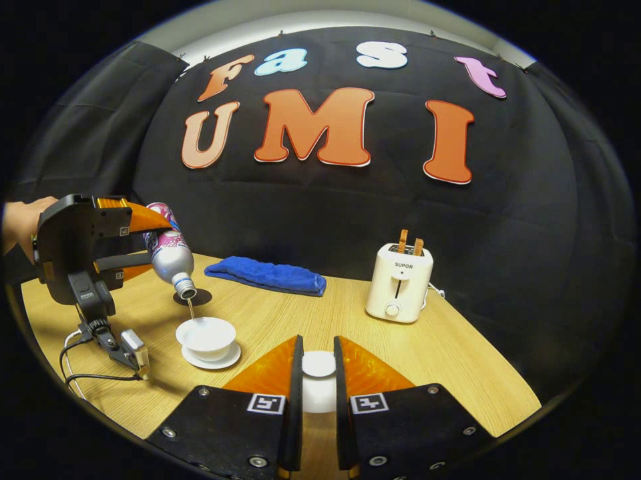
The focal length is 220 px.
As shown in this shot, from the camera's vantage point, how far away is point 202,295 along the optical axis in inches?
17.86

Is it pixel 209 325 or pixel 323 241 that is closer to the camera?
pixel 209 325

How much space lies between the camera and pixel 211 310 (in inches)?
15.40

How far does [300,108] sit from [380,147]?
0.299 meters

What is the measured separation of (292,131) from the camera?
0.587 meters

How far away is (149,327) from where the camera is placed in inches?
10.56

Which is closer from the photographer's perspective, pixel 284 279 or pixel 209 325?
pixel 209 325

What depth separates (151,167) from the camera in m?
0.757

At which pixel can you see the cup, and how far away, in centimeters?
[205, 333], 24.2 centimeters

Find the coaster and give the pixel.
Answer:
[196,300]

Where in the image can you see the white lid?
[318, 370]

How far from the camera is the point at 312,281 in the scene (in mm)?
558

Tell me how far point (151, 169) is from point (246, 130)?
596mm

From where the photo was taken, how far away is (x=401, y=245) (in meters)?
0.457

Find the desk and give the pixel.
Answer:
[454, 353]

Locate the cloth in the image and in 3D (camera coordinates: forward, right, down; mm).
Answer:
(264, 276), at (561, -153, 113)

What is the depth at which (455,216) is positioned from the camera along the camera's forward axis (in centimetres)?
50.7

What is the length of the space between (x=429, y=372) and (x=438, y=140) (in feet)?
1.995

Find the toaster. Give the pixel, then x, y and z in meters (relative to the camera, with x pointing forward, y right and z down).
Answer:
[399,283], at (0.388, 0.155, 0.094)

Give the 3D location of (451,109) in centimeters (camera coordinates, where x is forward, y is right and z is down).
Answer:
(41.7, 38.4, -43.5)

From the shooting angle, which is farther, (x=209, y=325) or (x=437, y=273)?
(x=437, y=273)

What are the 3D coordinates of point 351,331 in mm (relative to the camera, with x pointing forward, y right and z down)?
(380, 62, 202)

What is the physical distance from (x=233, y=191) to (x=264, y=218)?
0.165 meters
